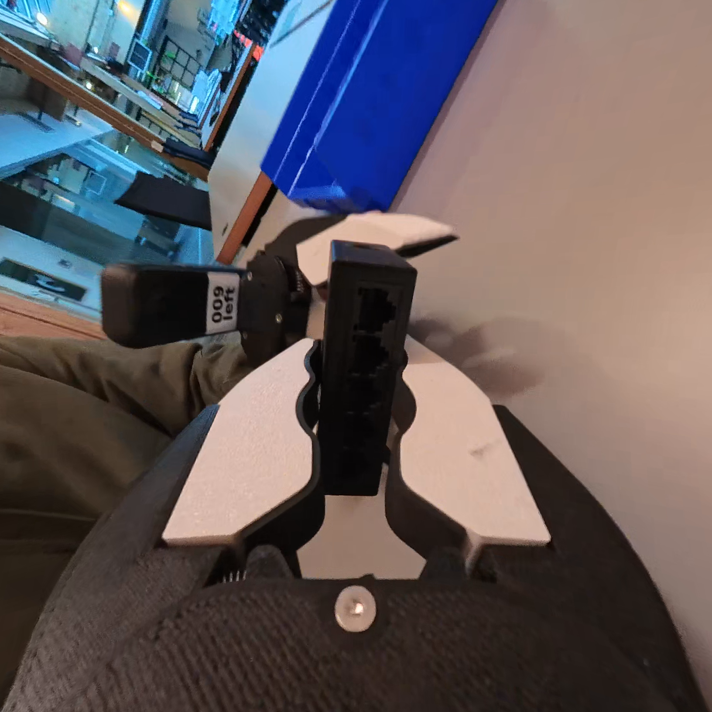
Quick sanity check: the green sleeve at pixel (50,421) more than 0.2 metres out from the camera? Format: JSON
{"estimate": true}
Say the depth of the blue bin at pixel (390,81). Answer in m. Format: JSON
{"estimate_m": 0.337}
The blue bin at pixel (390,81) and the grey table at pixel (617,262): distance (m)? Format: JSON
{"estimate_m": 0.275}
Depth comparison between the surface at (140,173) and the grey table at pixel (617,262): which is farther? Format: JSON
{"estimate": "surface at (140,173)"}
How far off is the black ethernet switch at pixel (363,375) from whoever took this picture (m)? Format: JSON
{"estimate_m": 0.110}
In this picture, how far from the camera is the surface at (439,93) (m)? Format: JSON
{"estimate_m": 0.369}
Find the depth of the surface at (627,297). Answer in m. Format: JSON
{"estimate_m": 0.181}
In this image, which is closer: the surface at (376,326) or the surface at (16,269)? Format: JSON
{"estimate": "surface at (376,326)"}
